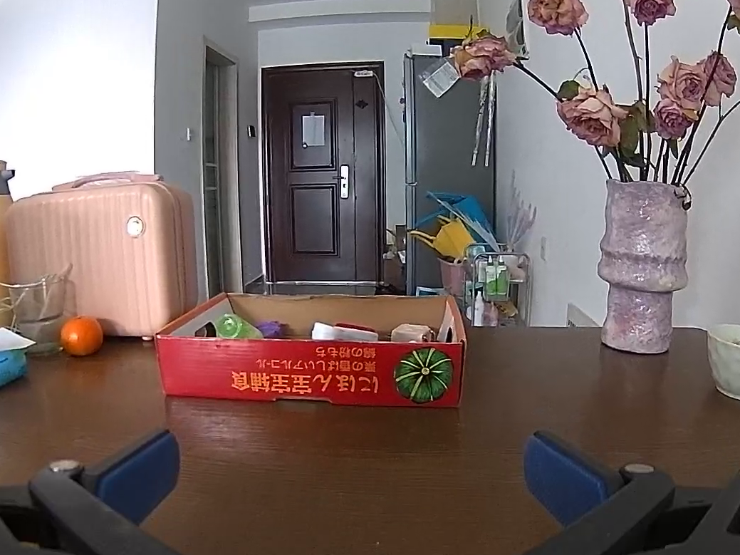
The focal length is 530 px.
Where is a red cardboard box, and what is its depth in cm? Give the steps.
Position in the image: (199, 365)
Opposite edges: (156, 345), (464, 352)
Apparent size = sqrt((464 - 156)^2 + (352 - 345)^2) = 308 px
True size ≈ 32.5 cm
Distance = focal length * true size / apparent size = 530 * 32.5 / 308 = 55.9 cm
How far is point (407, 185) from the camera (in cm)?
327.4
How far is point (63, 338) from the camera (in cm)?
68.4
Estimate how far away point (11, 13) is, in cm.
267.1
